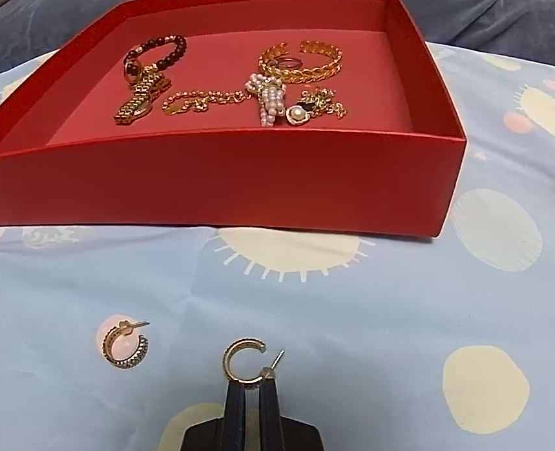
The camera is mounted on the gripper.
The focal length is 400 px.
Q: what depth is the spot at <345, 106> at
I need it in millimeters. Just the number.
A: 228
Q: Report the point-to-point distance between the spot at <258, 132> and the spot at <345, 106>. I need it in millimeters. Just the number.
A: 116
Q: need distance the spot at <502, 241> to the spot at <153, 377>
I need it in millimeters. Just the number.
A: 155
